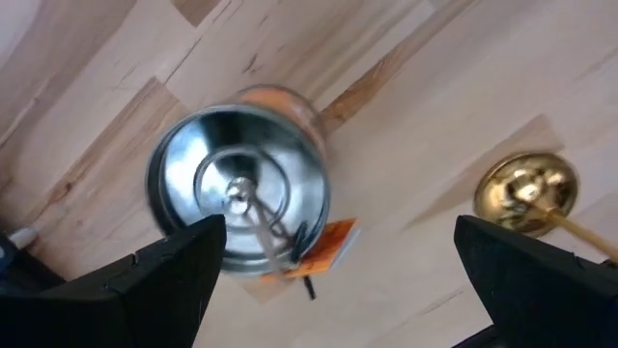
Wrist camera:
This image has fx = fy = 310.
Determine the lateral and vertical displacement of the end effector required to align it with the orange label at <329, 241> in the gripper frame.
0.002 meters left, then 0.021 meters down

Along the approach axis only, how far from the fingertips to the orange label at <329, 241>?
0.027 meters

